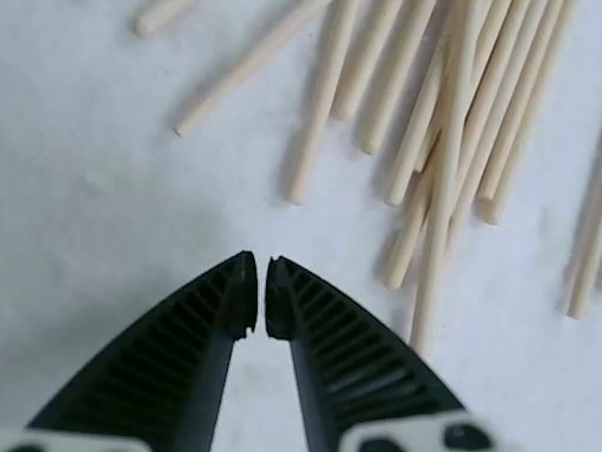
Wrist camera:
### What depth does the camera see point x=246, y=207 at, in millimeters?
153

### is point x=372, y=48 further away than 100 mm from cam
Yes.

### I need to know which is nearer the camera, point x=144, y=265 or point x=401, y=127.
point x=144, y=265

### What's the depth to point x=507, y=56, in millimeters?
177

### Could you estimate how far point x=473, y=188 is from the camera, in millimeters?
176

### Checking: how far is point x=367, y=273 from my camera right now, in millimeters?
168

